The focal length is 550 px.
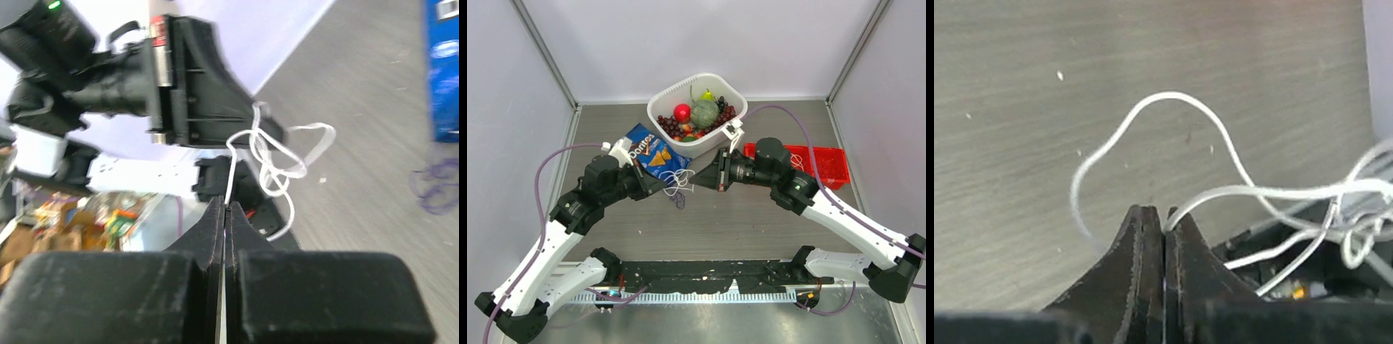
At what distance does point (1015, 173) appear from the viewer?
401 mm

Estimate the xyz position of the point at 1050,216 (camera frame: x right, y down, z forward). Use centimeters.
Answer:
(-8.6, 3.4, 42.4)

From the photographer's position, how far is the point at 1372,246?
0.53 metres

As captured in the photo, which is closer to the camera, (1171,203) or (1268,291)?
(1171,203)

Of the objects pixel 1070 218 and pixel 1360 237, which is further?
pixel 1360 237

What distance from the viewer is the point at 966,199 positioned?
0.38m

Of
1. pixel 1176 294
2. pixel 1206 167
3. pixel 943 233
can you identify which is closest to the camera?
pixel 1176 294

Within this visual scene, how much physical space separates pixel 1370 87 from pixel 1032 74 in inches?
23.23

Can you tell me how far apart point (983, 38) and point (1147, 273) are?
0.33m

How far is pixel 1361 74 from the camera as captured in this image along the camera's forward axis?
2.498ft

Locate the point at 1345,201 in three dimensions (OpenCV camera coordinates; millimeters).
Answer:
(241, 39, 723)

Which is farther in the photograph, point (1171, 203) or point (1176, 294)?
point (1171, 203)

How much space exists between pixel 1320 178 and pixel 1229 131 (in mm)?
191

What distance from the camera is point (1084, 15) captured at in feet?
1.43

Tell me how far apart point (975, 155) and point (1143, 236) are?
0.29 m

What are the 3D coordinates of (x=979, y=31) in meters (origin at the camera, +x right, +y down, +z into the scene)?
(-0.126, -0.097, 0.377)

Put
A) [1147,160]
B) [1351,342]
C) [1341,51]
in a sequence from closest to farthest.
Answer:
[1351,342], [1147,160], [1341,51]

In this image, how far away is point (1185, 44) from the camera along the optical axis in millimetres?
517

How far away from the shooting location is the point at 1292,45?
639 mm

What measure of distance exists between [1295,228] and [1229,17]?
24.9cm

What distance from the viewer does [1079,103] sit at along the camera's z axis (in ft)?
1.43

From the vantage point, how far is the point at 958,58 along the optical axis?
368 millimetres

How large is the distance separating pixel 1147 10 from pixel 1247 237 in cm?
26.3
